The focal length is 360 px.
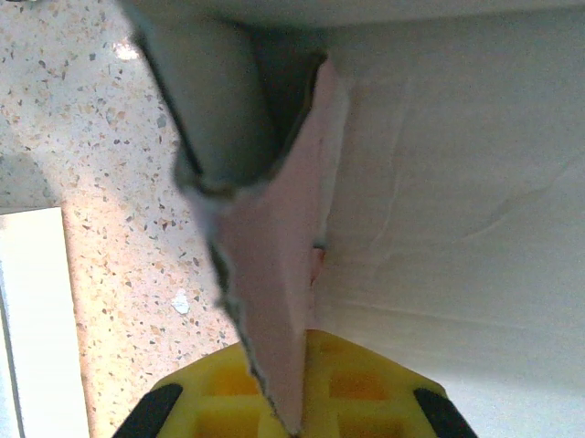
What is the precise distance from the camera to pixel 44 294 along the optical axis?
0.468 ft

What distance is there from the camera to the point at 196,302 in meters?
0.139

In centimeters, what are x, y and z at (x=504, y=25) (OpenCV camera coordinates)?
(5.8, -5.3, 9.6)

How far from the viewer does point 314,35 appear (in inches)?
4.31

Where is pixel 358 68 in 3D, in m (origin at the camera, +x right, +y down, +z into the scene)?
(0.020, -0.046, 0.109)

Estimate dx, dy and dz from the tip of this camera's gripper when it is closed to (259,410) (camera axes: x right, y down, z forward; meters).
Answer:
(-0.007, -0.003, -0.035)

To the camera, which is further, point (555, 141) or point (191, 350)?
point (191, 350)

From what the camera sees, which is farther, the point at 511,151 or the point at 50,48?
the point at 50,48

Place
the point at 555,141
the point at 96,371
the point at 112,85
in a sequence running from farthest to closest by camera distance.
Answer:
1. the point at 96,371
2. the point at 112,85
3. the point at 555,141

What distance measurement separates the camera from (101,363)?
160mm

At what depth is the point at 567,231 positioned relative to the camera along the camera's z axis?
9.9 cm

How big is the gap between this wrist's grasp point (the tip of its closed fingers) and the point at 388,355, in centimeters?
4.3

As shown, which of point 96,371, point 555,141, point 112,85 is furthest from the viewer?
point 96,371

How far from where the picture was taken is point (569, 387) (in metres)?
0.106

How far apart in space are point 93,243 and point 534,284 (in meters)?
0.163

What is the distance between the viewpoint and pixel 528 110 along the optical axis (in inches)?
3.84

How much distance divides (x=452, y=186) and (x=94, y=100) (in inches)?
5.33

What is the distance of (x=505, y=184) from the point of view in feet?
0.335

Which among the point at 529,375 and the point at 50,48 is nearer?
the point at 529,375

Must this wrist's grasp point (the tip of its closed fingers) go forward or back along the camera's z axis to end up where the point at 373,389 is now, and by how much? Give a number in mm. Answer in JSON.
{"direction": "back", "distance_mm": 24}

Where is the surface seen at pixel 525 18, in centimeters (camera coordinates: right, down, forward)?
(6.3, -5.4, 9.5)

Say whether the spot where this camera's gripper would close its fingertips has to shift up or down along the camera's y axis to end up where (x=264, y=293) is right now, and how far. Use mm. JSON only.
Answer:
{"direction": "up", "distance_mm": 24}

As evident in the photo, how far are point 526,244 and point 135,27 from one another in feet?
0.487

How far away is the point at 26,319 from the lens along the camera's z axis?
0.445 ft

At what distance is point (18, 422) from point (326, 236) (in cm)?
14.0

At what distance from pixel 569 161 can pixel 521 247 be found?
0.088 feet
